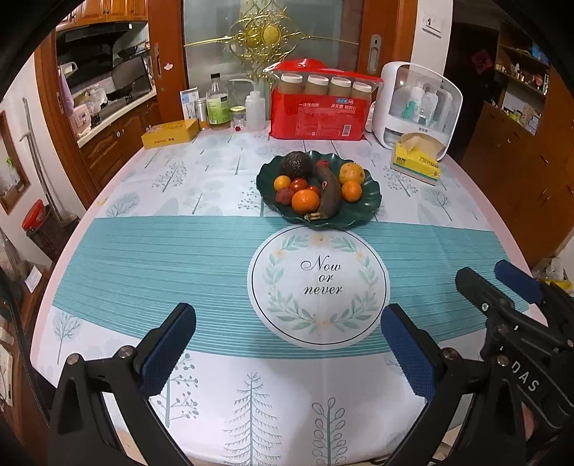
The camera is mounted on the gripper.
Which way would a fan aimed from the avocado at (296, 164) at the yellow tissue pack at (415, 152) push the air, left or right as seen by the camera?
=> right
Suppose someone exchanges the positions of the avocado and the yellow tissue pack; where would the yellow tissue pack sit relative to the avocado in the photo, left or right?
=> left
